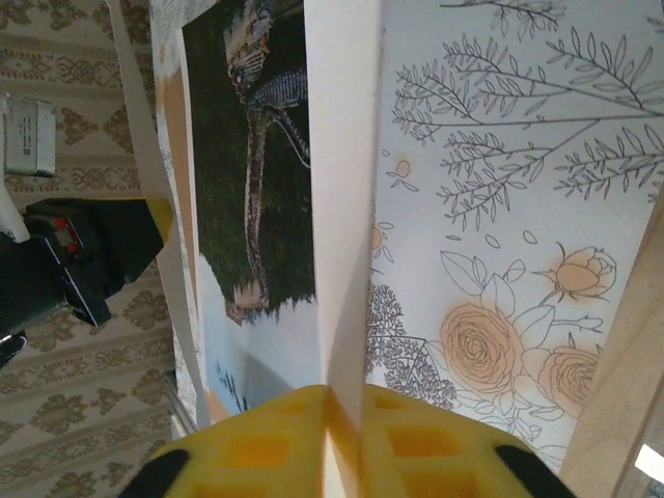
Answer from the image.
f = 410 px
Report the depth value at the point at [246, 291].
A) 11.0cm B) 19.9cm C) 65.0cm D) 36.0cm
D) 36.0cm
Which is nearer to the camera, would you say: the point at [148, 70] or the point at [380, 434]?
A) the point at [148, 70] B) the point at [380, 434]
B) the point at [380, 434]
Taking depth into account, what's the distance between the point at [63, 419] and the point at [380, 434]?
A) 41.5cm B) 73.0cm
B) 73.0cm
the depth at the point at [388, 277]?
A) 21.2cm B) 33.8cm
A) 21.2cm
